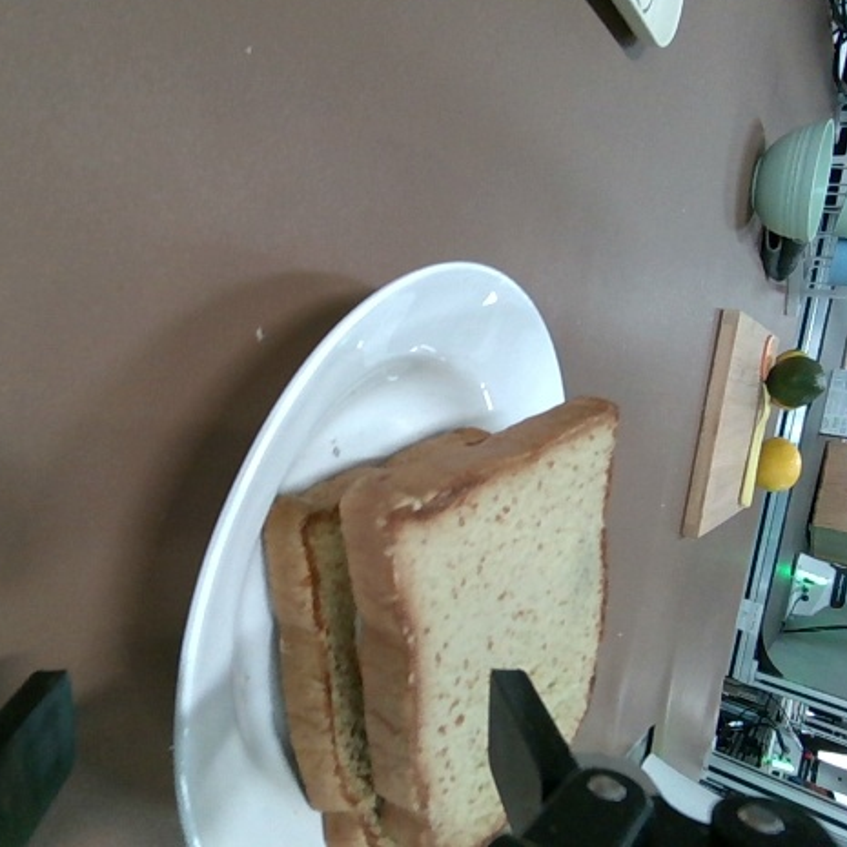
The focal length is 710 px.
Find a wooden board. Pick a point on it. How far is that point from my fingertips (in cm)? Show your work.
Where the fingertips would meet: pixel (282, 684), depth: about 16.4 cm
Wooden board: pixel (734, 377), depth: about 73.9 cm
Ahead = object depth - fingertip depth = 73.9 - 16.4 = 57.5 cm
Right of the fingertips: about 44.1 cm
Down from the fingertips: about -10.4 cm
Straight-line distance = sqrt(ahead^2 + right^2 + down^2) = sqrt(57.5^2 + 44.1^2 + (-10.4)^2) = 73.2 cm
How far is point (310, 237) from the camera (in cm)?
21.3
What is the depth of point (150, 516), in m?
0.183
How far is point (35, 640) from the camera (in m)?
0.162
